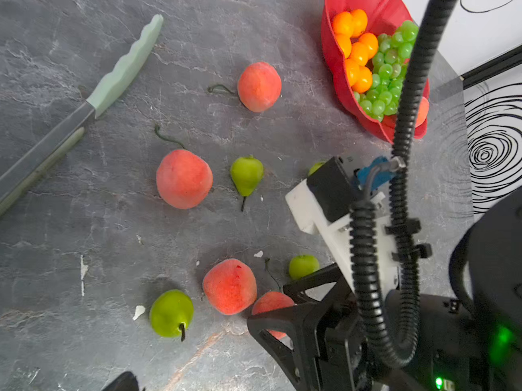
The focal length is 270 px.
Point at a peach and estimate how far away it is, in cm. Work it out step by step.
Pixel: (185, 176)
Endpoints: (169, 204), (196, 155)
Apparent size = sqrt((196 - 169)**2 + (204 - 155)**2) = 56 px
Actual size ~ 3.9 cm
Distance from the camera = focal length * actual size / apparent size = 270 * 3.9 / 56 = 18.8 cm
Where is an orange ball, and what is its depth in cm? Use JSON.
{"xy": [361, 86], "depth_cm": 37.5}
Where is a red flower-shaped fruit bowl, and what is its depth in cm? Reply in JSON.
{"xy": [385, 9], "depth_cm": 42.0}
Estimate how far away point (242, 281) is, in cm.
21.2
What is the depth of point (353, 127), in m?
0.391
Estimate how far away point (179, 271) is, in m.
0.221
